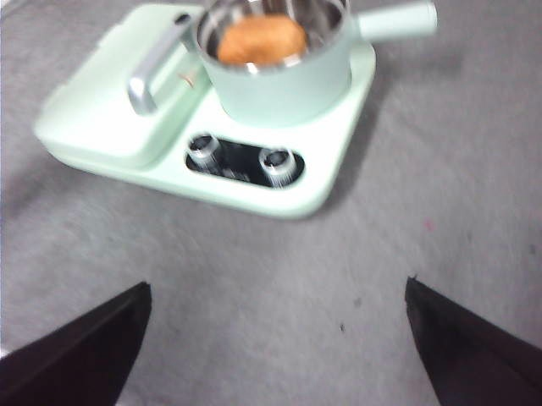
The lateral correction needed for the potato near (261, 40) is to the left.
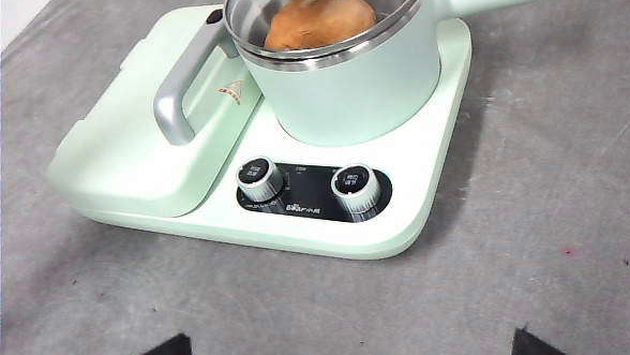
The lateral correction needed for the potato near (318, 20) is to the left.
